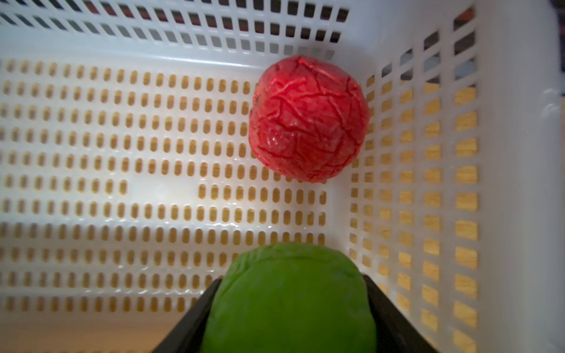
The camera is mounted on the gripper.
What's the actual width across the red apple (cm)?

About 5.9 centimeters across.

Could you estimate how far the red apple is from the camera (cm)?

Around 9.2 centimeters.

